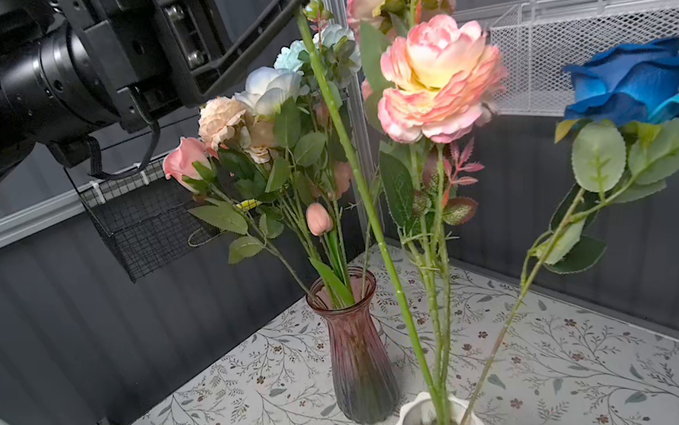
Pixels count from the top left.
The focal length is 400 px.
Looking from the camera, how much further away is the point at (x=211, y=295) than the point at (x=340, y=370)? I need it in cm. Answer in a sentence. That's about 27.4 centimeters.
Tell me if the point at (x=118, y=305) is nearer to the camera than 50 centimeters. No.
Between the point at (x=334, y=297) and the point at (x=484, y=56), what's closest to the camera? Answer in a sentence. I'd say the point at (x=484, y=56).
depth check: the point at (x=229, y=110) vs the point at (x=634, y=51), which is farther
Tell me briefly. The point at (x=229, y=110), by depth.
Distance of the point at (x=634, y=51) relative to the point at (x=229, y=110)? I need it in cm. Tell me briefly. Looks like 42.4 centimeters.
